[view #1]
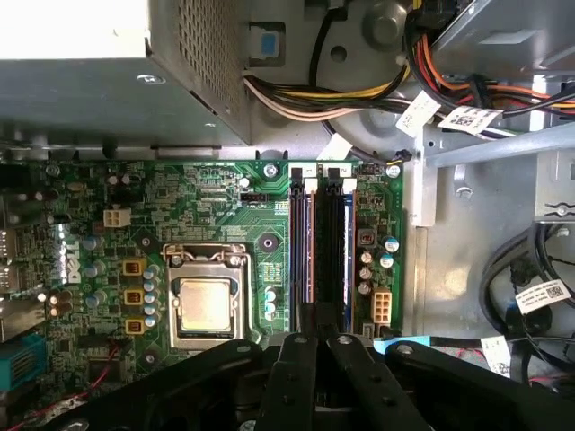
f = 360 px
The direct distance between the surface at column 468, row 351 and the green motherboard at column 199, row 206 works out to 19.7 centimeters.
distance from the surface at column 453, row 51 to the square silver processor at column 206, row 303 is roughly 18.7 centimeters
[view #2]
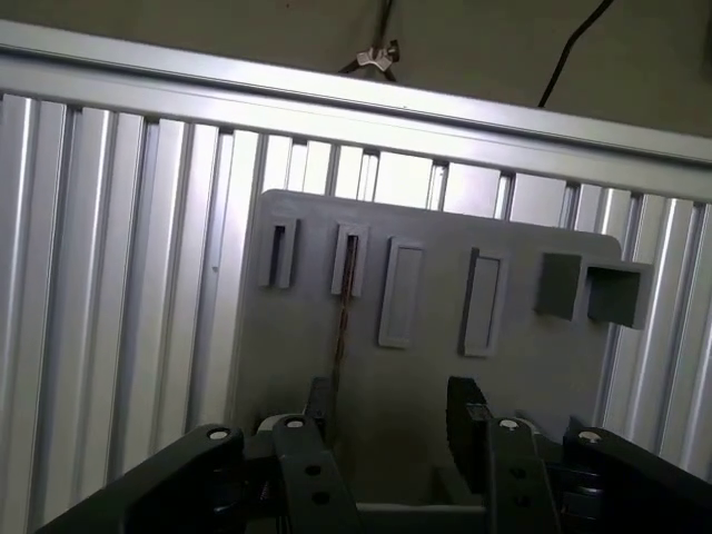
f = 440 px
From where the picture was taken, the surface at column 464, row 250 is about 23.9 centimeters away.
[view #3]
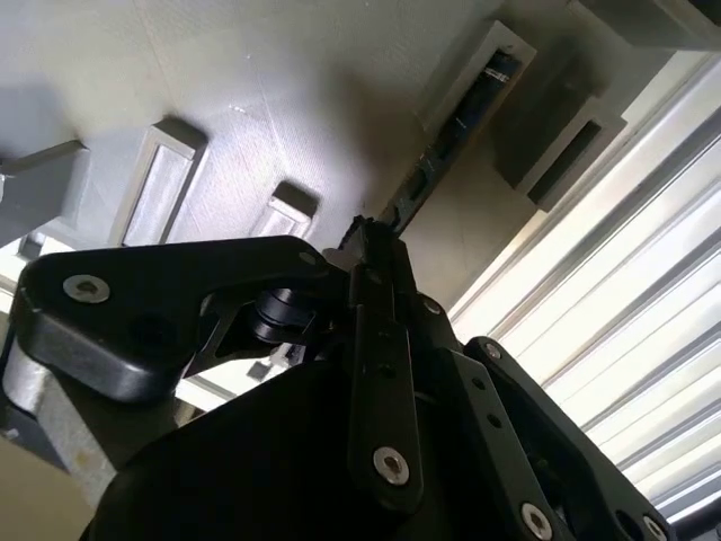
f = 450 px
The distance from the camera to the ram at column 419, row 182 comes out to 15.2 centimeters.
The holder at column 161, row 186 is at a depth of 16.4 centimeters.
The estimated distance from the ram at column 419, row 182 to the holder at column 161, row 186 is 9.4 centimeters.
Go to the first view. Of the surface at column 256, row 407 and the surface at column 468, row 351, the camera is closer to the surface at column 256, row 407.
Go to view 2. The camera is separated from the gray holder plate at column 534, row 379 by 24.9 centimeters.
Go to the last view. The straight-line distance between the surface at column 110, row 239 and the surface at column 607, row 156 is 19.4 centimeters.
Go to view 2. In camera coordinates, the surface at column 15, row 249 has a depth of 23.3 centimeters.
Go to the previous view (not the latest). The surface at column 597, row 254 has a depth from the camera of 24.6 centimeters.
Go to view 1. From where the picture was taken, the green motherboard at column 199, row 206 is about 21.5 centimeters away.
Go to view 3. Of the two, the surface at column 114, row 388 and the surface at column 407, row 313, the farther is the surface at column 407, row 313.
